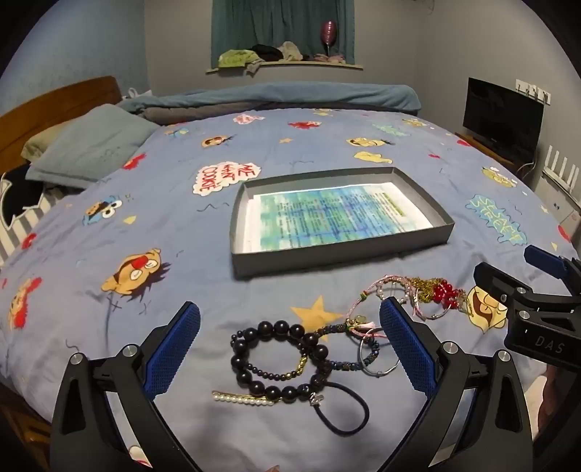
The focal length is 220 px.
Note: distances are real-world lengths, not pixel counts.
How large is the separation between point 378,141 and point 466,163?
306mm

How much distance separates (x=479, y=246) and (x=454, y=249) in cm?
7.4

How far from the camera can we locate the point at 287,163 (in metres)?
0.498

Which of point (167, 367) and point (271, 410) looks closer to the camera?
point (167, 367)

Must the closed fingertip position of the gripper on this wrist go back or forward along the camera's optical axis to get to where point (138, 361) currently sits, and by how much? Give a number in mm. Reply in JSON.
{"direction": "back", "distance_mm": 76}

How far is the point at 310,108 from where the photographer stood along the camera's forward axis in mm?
1072

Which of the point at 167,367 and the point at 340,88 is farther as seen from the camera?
the point at 340,88

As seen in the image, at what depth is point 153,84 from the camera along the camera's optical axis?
160.0 centimetres

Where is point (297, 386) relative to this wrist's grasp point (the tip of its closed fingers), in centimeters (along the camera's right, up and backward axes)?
(0.7, -9.8, -4.0)

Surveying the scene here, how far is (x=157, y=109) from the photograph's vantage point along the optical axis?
37.06 inches

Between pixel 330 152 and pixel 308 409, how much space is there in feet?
1.802

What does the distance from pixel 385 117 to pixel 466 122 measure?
99.0 cm

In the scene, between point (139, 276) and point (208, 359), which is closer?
point (208, 359)

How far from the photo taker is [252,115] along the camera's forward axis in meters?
0.939

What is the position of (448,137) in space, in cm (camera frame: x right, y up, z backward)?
(69.7, 45.4, -72.8)

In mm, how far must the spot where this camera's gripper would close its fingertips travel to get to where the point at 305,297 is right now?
105

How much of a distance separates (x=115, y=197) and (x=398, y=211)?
61.9 cm

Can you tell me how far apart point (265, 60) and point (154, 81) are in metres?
1.202

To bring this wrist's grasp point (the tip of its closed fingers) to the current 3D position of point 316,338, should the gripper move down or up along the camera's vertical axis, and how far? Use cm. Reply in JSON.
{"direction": "down", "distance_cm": 5.5}

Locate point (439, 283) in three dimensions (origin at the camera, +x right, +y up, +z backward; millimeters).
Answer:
(174, -50, -216)

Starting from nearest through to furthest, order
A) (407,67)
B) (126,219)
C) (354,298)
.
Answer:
(354,298), (126,219), (407,67)

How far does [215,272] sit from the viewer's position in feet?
0.867

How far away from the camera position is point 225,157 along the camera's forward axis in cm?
55.2

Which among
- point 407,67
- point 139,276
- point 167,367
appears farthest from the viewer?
point 407,67

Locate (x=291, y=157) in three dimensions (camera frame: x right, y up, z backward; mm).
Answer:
(1, 203, -526)

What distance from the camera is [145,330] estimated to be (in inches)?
7.63

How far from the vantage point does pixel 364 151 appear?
0.549 metres
